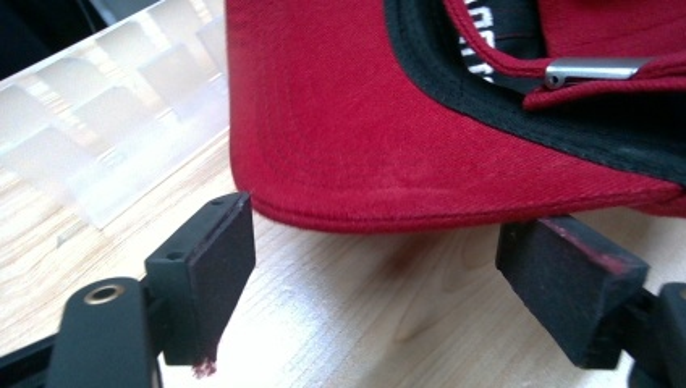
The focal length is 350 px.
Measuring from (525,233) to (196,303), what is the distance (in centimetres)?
7.9

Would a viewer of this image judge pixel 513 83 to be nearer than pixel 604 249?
No

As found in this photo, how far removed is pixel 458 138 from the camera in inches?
4.71

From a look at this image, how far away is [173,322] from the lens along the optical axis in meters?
0.069

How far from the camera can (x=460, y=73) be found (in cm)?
14.6

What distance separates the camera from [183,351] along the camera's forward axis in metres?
0.071

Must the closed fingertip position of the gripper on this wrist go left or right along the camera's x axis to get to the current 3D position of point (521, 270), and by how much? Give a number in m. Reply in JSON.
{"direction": "right", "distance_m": 0.037}

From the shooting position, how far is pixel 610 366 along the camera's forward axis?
72 mm

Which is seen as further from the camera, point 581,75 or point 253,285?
point 253,285

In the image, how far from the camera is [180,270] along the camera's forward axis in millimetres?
66

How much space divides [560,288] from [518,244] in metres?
0.017

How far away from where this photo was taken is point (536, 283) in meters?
0.087

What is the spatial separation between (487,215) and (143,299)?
77 millimetres

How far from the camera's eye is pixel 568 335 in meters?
0.076

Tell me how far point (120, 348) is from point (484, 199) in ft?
0.272

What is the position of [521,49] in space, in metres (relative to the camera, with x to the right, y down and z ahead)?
(0.085, -0.069, 0.166)

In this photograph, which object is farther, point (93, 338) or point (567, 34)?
point (567, 34)

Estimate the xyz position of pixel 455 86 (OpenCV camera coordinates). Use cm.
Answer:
(4.6, -4.4, 14.3)

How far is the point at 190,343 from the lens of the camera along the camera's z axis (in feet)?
0.232

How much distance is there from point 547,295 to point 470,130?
0.061m

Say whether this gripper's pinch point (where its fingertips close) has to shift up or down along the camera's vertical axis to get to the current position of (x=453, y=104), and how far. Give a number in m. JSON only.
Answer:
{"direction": "up", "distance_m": 0.043}

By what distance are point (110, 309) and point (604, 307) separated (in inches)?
3.52

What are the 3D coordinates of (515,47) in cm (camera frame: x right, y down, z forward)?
(8.2, -7.0, 16.6)

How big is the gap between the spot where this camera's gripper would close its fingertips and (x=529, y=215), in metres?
0.046

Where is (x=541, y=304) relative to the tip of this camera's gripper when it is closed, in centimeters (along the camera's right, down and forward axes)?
(3.9, 2.0, -2.8)

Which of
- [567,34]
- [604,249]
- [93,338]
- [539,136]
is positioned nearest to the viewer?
[93,338]

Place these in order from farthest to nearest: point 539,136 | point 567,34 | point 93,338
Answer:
point 567,34
point 539,136
point 93,338
